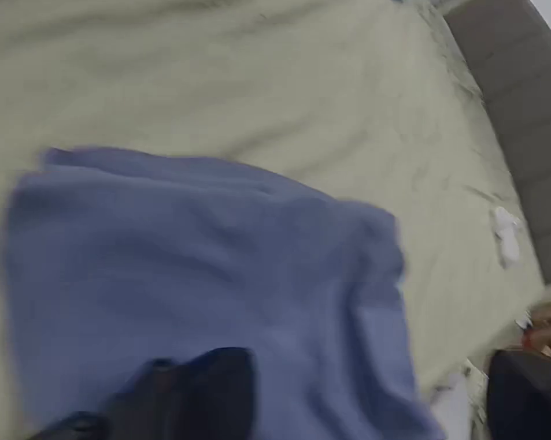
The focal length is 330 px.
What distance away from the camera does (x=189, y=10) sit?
24.1 centimetres

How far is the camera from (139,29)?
0.21 m

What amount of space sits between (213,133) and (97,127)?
0.08 metres

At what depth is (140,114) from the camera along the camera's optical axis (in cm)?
19.5

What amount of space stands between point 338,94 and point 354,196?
0.409ft

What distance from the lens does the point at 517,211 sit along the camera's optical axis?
73.1cm

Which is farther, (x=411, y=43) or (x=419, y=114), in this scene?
(x=411, y=43)

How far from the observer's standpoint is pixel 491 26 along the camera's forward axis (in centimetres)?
87.1

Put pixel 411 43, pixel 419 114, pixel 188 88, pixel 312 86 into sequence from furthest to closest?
pixel 411 43 → pixel 419 114 → pixel 312 86 → pixel 188 88

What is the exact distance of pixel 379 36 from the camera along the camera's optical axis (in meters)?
0.49

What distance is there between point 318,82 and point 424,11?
2.803 feet

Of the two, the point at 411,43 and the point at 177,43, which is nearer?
the point at 177,43

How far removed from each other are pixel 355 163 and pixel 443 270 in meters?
0.18

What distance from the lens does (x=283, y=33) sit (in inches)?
12.33

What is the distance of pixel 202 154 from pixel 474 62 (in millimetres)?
1156

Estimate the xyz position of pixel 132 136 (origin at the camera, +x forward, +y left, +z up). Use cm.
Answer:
(18.8, 8.9, 4.8)

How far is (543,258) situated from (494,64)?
69.4 cm

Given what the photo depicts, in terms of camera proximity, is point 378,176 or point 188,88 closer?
point 188,88

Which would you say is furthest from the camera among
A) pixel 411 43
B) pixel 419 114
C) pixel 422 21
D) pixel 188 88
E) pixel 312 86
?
pixel 422 21

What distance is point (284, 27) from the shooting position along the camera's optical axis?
1.047ft

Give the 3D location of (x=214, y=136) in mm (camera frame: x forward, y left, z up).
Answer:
(225, 44, 57)

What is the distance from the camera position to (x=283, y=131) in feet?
0.88

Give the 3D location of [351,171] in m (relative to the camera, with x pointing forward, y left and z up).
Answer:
(0.311, -0.073, 0.047)
